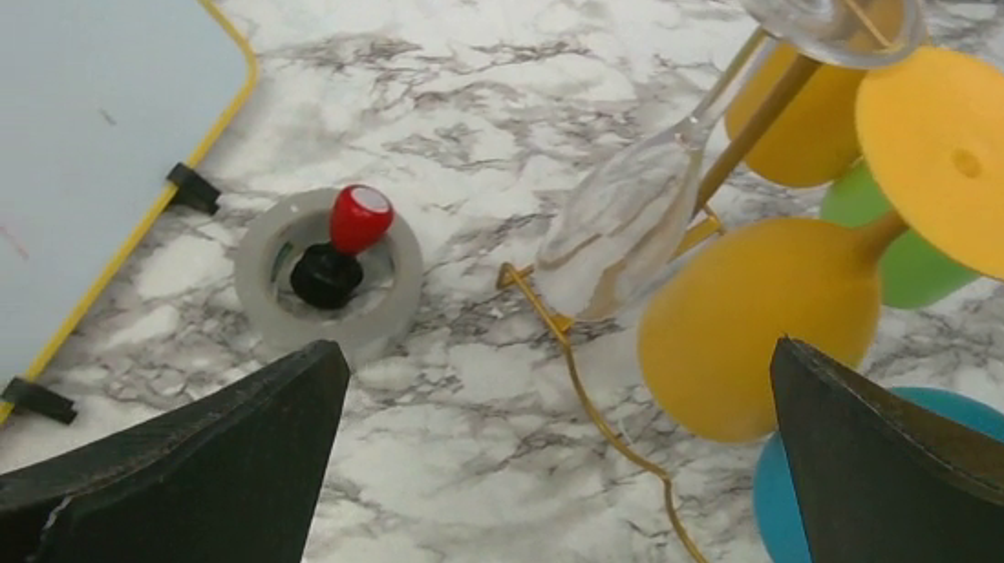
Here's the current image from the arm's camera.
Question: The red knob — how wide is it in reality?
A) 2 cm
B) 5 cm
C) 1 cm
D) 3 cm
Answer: D

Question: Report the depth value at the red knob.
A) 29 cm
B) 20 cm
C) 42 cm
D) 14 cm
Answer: C

